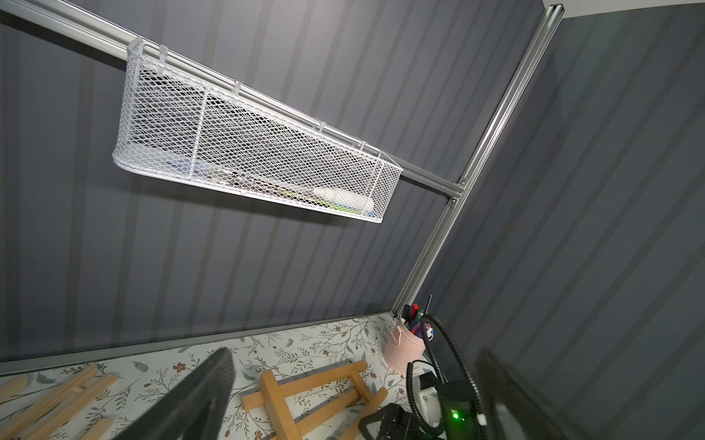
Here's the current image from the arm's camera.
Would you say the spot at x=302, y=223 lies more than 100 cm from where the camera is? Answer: Nope
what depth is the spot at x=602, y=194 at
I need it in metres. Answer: Approximately 0.537 m
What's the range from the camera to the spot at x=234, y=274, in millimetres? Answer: Approximately 514 mm
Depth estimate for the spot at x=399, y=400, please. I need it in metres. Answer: Approximately 0.570 m
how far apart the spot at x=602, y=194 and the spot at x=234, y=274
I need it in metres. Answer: Approximately 0.805 m
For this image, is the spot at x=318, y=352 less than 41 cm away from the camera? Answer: Nope
